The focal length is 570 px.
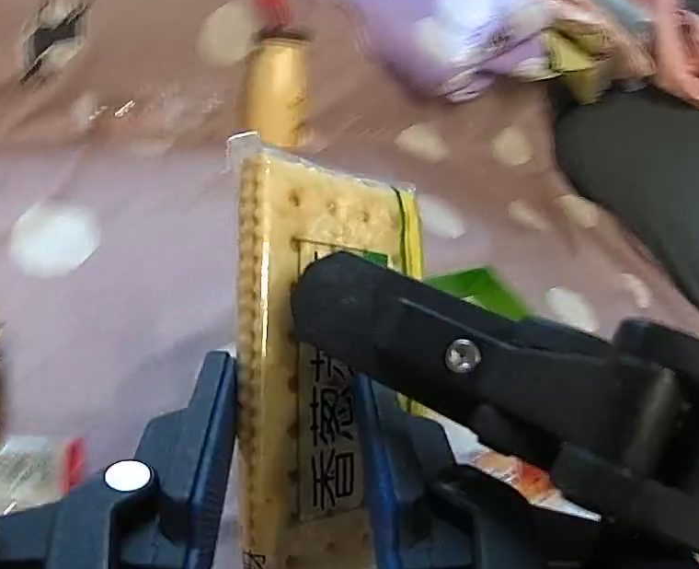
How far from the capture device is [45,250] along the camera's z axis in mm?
368

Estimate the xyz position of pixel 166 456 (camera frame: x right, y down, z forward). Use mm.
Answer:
(-28, 27, 82)

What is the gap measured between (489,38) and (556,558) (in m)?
0.678

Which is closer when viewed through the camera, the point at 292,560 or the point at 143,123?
the point at 292,560

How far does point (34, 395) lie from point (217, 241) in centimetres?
20.6

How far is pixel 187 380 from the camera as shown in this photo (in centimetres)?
34.2

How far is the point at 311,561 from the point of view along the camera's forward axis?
0.104m

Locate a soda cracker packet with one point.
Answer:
[306, 355]

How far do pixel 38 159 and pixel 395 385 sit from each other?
0.468 metres

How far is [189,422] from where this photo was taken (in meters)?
0.090

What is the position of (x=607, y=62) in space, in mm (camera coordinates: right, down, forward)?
(421, -344, 788)

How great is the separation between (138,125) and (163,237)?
0.535 ft

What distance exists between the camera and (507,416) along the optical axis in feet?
0.233

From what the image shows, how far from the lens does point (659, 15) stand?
0.725m

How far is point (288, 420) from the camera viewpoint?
0.340ft

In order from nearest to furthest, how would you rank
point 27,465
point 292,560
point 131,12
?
1. point 292,560
2. point 27,465
3. point 131,12

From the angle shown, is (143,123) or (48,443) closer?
(48,443)

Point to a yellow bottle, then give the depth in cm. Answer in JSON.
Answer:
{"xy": [276, 88], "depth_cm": 58.3}

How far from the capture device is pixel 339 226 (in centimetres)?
12.1
